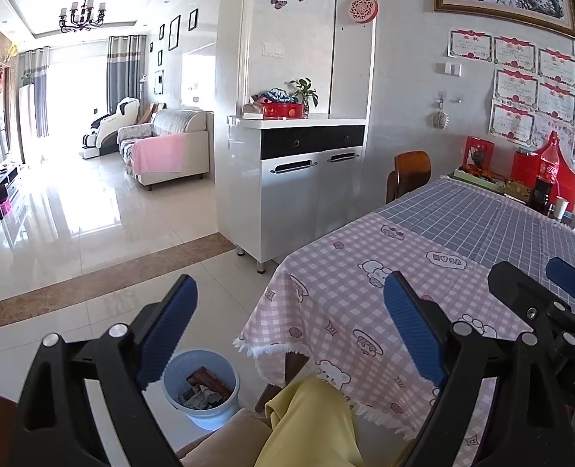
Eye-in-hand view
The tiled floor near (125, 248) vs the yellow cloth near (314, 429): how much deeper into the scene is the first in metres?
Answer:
1.3 metres
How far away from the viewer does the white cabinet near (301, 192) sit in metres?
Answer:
1.5 metres
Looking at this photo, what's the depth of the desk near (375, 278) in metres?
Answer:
0.4 metres
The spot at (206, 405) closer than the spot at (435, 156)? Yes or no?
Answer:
Yes
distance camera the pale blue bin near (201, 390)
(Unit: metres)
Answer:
0.8 metres
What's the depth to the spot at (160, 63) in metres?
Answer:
3.5 metres
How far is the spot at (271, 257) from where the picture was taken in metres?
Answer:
1.6 metres
